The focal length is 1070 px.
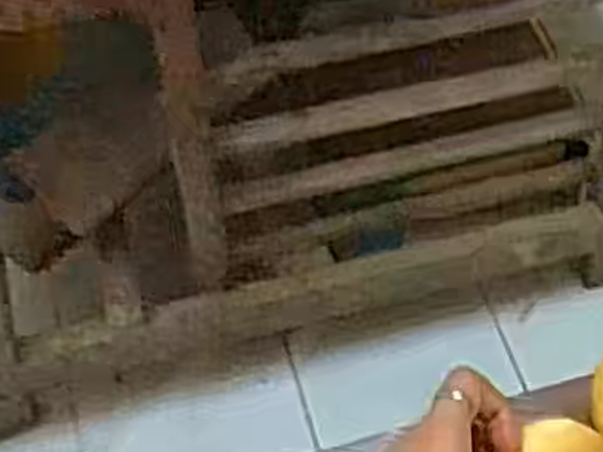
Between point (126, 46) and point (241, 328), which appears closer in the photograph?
point (126, 46)

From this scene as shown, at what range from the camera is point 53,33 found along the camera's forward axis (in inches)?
46.79

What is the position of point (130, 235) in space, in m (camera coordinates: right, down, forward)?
(-0.215, 0.012, 1.379)

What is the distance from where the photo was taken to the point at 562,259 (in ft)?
5.009

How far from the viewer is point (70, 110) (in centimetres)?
127.5

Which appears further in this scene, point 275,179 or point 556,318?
point 556,318

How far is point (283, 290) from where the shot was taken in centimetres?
144.3

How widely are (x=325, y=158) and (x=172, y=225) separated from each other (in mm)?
211

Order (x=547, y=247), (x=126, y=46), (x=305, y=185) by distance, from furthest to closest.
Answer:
(x=547, y=247) → (x=305, y=185) → (x=126, y=46)

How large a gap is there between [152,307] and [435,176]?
0.412 meters

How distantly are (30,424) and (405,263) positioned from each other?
1.822 feet

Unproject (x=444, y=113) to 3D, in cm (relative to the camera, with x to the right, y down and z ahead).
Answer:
(18.4, -14.6, 136.4)

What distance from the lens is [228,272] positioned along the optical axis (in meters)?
1.389

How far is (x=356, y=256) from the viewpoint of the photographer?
146.8cm

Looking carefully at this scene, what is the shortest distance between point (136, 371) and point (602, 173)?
2.258 ft

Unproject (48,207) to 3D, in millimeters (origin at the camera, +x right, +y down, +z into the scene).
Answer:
(-312, -23, 1357)

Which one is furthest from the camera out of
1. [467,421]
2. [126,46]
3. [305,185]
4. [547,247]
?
[547,247]

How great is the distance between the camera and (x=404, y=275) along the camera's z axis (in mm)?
1513

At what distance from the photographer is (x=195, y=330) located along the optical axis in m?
1.428

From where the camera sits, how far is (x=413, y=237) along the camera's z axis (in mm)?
1482

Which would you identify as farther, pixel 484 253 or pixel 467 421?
pixel 484 253

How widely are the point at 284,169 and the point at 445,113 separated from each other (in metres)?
0.221

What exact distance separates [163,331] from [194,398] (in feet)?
0.389
